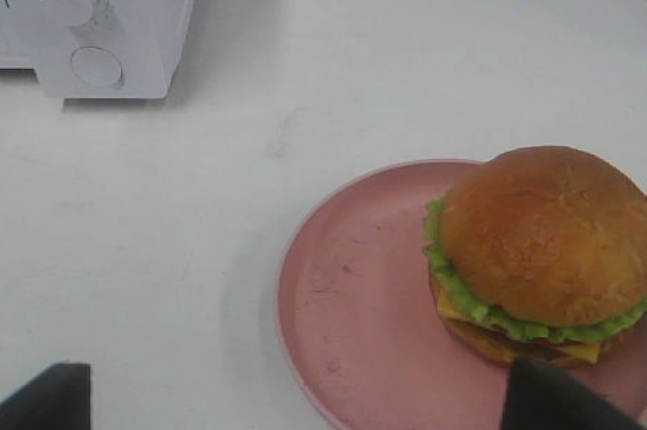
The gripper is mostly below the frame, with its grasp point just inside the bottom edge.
- Distance, please: fingertips to the pink plate at (360, 326). Answer in millimetres. Answer in a sentence.
- The Euclidean distance from the gripper fingertips to the pink plate at (360, 326) is 285 mm.
